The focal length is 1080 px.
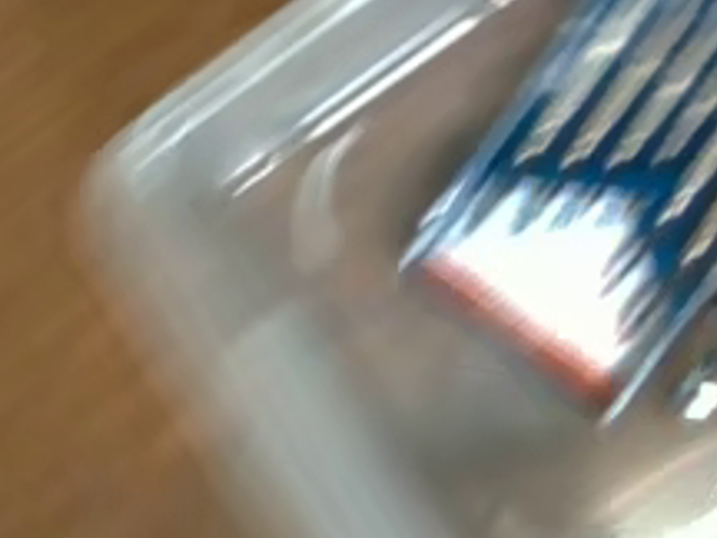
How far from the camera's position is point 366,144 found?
0.324 metres

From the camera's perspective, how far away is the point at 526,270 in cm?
31.8

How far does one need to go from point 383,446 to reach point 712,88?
0.467 ft

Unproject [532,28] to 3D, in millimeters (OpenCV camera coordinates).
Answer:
(51, -71, 318)

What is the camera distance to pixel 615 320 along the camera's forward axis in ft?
1.046

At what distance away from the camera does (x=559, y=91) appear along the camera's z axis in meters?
0.316

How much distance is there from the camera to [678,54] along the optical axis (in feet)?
1.027

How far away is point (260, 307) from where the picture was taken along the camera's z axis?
0.331 meters

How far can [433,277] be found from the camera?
1.063 ft

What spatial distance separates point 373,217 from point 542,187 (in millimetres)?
50

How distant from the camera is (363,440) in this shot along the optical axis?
331 millimetres

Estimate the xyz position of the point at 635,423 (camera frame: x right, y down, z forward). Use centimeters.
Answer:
(8.1, 4.5, 32.3)

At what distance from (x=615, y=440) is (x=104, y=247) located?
0.165m

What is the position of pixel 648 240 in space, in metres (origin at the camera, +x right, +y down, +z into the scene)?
(0.083, -0.008, 0.315)

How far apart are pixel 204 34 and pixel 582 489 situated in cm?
17.8

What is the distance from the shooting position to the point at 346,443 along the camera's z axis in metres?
0.331

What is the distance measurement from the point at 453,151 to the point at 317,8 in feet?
0.194
